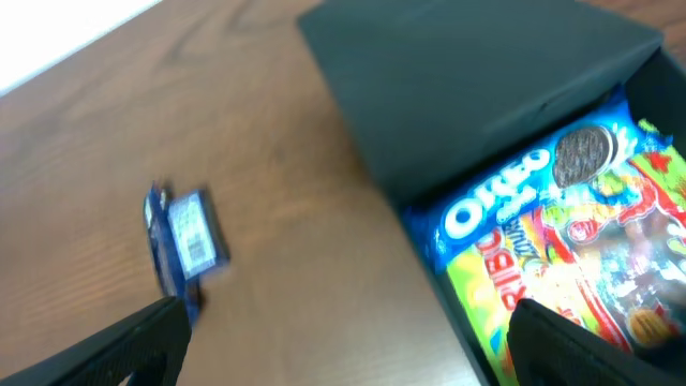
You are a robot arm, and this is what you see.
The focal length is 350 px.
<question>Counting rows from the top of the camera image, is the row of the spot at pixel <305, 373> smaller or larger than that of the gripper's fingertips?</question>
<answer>The row number is larger for the spot at pixel <305, 373>.</answer>
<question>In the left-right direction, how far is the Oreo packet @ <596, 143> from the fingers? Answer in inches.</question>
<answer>That's 7 in right.</answer>
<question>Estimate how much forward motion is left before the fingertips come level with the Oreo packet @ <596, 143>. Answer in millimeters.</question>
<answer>Around 153 mm forward.</answer>
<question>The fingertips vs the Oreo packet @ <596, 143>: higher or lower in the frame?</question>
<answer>The fingertips are lower in the frame.</answer>
